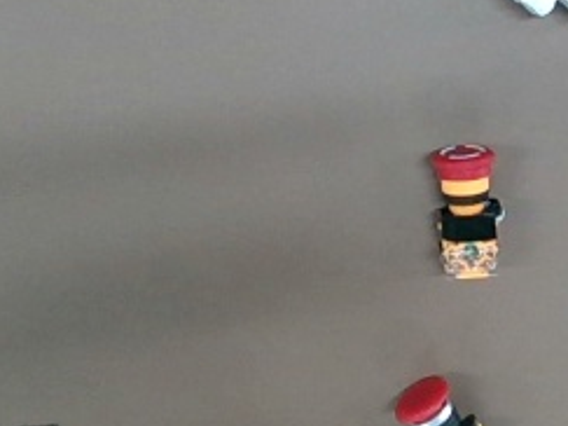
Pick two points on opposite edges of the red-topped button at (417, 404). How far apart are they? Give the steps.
Actual span ~ 3.7 cm
Endpoints: (399, 421), (445, 381)
Span in pixels = sqrt((445 - 399)**2 + (421 - 381)**2) = 61 px
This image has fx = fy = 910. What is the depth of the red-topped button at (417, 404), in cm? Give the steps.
Distance = focal length * actual span / span in pixels = 910 * 3.7 / 61 = 55.2 cm
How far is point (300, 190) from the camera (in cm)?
56.7
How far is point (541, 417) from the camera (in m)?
0.586
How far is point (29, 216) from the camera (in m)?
0.570
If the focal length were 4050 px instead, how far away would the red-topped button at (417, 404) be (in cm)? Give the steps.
Distance = focal length * actual span / span in pixels = 4050 * 3.7 / 61 = 245.7 cm
